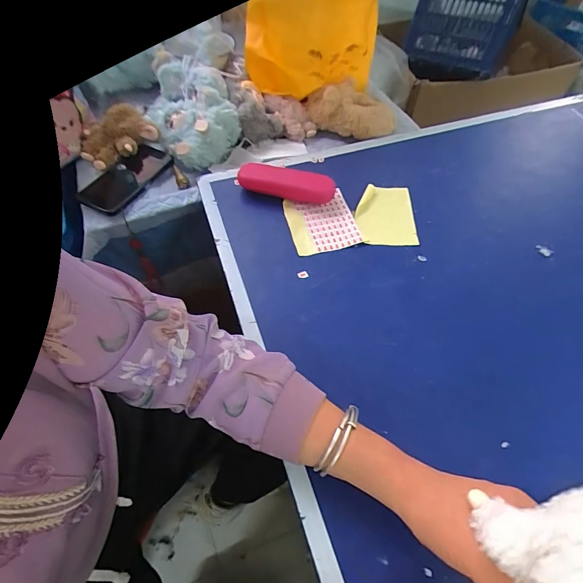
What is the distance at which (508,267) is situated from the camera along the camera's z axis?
1.609 ft

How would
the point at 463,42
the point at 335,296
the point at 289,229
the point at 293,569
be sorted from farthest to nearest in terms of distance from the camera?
the point at 463,42 > the point at 293,569 > the point at 289,229 > the point at 335,296

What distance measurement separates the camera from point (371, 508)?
1.098 ft

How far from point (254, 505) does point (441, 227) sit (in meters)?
0.707

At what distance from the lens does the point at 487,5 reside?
4.016ft

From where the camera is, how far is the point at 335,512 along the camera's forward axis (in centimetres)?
33.7

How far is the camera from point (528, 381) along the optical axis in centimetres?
40.6

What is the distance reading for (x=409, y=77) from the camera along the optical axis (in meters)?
1.217

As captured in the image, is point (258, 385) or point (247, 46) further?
point (247, 46)

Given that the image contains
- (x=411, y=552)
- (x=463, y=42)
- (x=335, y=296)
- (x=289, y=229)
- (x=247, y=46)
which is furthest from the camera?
(x=463, y=42)

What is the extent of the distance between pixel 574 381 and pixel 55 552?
0.542m

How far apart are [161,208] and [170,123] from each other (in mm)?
159

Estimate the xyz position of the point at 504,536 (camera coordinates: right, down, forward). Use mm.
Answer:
(128, 148, 210)

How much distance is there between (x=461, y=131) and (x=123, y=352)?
0.696m

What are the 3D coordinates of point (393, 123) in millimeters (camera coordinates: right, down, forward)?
(189, -312, 648)

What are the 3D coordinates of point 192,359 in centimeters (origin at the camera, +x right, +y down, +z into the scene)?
(-9.5, 6.5, 33.4)

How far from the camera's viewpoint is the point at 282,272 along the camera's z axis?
486 mm

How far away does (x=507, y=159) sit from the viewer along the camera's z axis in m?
0.629

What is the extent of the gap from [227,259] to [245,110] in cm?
28.8

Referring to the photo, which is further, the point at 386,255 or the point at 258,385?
the point at 386,255

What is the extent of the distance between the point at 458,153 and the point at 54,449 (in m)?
0.715

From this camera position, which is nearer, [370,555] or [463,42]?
[370,555]

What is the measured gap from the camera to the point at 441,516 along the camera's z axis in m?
0.254
